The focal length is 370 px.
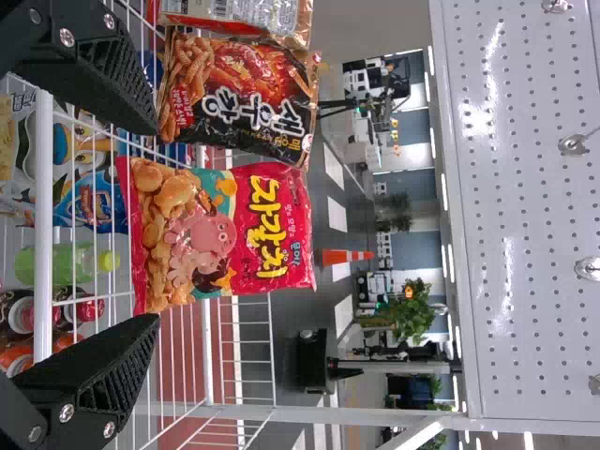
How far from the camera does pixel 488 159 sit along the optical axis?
44.7 centimetres

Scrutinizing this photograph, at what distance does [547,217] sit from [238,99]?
40.1 cm

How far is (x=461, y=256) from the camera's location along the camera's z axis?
1.463 ft

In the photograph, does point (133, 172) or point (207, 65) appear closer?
point (133, 172)

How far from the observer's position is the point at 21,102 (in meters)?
0.491

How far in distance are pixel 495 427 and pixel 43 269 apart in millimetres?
489

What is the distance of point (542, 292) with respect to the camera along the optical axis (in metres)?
0.423

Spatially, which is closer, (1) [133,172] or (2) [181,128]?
(1) [133,172]

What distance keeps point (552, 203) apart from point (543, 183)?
26 millimetres

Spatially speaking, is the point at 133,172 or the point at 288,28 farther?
the point at 288,28

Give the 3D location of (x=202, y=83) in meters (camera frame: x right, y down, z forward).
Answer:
(-0.128, -0.177, 0.468)

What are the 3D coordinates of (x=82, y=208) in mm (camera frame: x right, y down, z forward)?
(-289, -19, 479)

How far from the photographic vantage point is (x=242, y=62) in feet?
1.576

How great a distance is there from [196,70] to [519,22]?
1.330ft

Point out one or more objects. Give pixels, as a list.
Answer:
- pink-red bag (226, 235)

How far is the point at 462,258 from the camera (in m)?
0.445

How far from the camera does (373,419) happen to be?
0.457 meters

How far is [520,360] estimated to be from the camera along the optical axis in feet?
1.386
